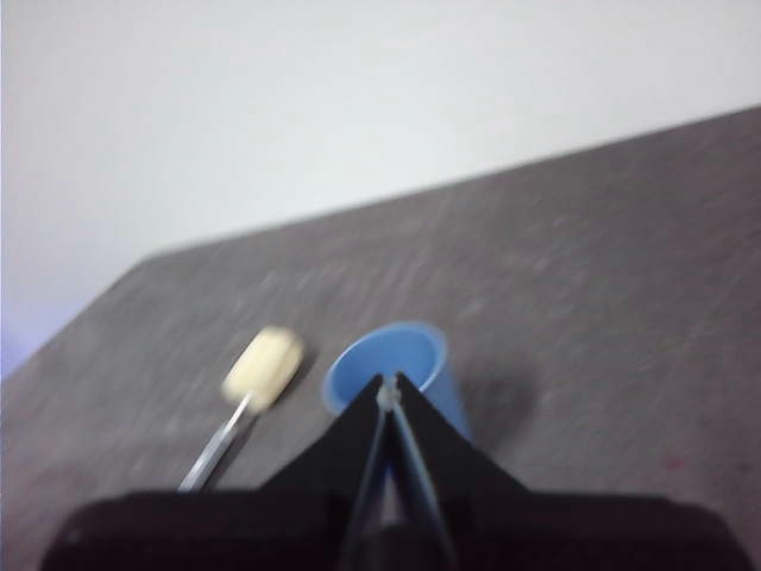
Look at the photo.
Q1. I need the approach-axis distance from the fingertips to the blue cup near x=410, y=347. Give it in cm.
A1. 21.8 centimetres from the fingertips.

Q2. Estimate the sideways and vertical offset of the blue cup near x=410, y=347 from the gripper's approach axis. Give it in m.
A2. You'd move 0.015 metres to the right and 0.105 metres down.

